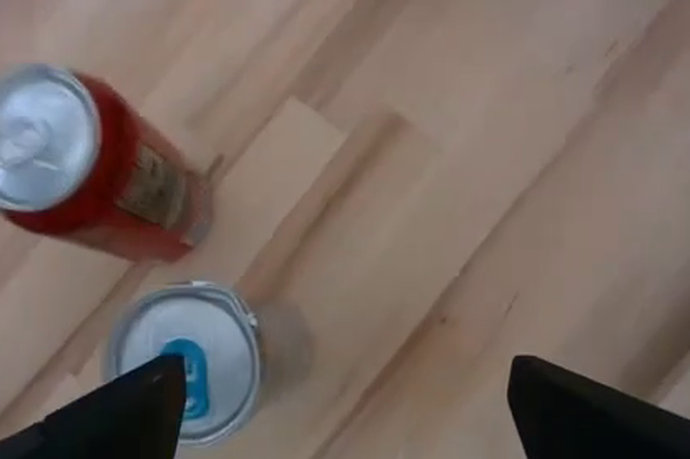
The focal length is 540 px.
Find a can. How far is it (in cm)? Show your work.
Location: (75, 167)
Endpoints: (70, 241), (112, 90)
Apparent span = sqrt((112 - 70)**2 + (241 - 90)**2) = 157 px
Actual span ~ 5.8 cm
Depth = focal length * actual span / apparent span = 540 * 5.8 / 157 = 19.9 cm
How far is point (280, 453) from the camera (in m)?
0.292
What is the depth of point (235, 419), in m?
0.165
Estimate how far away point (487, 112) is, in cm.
29.0
